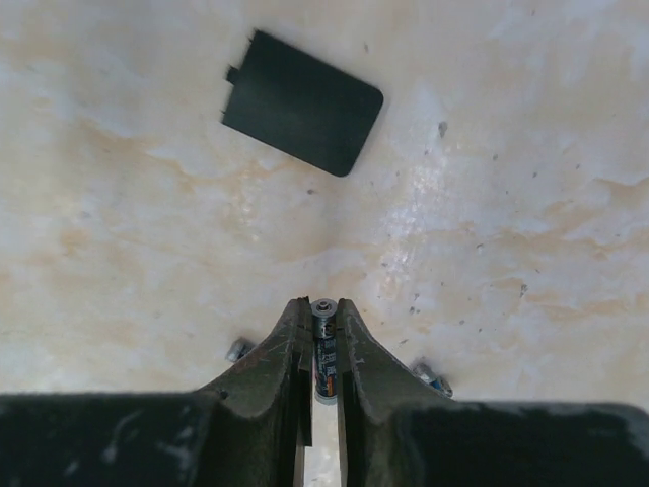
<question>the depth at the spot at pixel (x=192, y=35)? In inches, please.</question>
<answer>About 6.7 inches.</answer>
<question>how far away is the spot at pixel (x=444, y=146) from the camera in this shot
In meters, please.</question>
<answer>About 0.181 meters.</answer>
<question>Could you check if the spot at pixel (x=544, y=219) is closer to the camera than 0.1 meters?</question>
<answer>No.</answer>
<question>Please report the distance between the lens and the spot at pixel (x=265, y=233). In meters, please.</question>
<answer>About 0.195 meters.</answer>
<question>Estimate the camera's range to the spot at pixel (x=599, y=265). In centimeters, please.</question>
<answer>About 19.6 centimeters.</answer>
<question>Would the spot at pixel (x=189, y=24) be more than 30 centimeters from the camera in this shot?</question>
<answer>No.</answer>
